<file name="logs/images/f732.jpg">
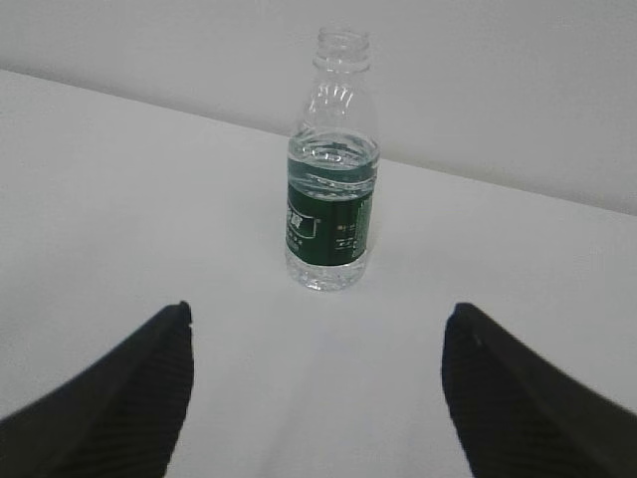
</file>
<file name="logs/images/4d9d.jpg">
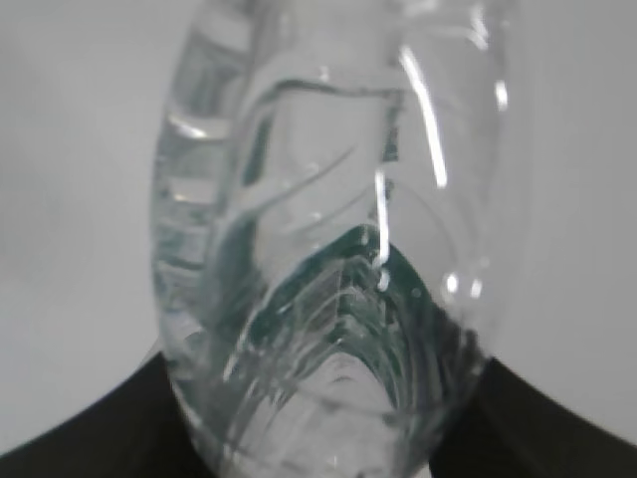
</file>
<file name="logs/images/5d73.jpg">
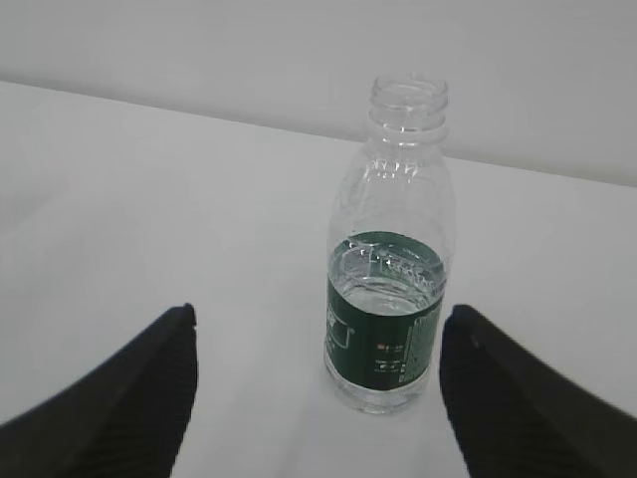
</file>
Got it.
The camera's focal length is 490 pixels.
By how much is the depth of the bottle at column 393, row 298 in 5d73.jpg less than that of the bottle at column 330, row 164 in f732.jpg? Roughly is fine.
8 cm.

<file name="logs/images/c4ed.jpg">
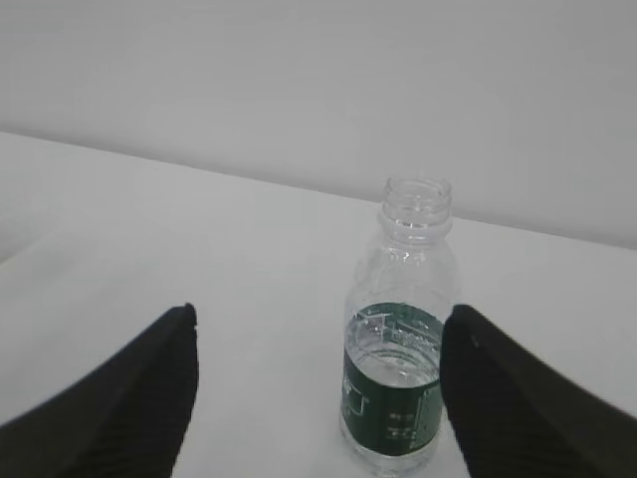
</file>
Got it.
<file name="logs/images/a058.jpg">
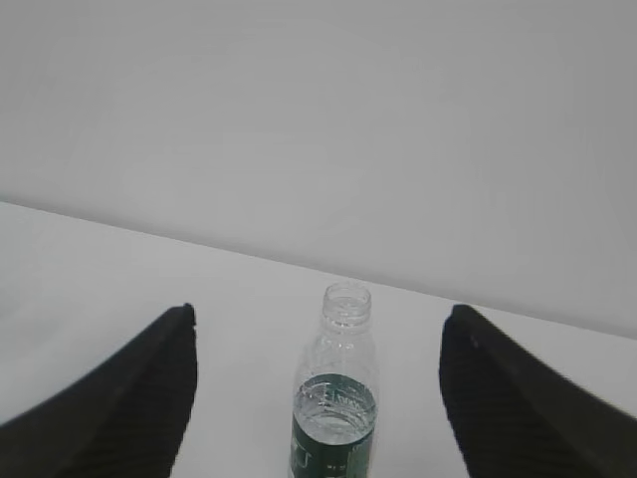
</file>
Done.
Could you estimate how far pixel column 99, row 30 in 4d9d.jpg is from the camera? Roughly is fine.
31 cm.

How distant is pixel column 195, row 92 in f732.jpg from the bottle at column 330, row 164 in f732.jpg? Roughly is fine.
36 cm.

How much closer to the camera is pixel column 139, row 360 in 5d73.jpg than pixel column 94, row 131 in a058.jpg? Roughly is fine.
59 cm.

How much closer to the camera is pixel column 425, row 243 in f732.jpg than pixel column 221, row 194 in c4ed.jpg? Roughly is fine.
17 cm.

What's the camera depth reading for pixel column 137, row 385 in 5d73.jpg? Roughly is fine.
8 cm.

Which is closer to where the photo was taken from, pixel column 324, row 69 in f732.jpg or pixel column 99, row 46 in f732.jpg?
Pixel column 324, row 69 in f732.jpg.

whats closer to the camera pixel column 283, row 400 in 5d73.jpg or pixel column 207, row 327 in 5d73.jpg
Pixel column 283, row 400 in 5d73.jpg.

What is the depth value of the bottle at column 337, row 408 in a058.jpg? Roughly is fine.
31 cm.

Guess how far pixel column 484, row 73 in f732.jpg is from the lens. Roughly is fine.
47 cm.

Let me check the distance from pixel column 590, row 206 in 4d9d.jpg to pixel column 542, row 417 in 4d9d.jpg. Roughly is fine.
32 cm.

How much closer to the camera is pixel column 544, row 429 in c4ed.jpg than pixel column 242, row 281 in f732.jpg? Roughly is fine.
29 cm.

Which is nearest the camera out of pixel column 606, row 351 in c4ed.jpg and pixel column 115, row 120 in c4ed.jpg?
Pixel column 606, row 351 in c4ed.jpg.

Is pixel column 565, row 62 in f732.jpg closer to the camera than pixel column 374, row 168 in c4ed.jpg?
Yes.

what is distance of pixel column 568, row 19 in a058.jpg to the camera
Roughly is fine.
45 cm.

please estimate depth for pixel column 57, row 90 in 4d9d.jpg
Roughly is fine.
30 cm.

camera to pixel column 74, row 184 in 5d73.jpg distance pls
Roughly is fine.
46 cm.

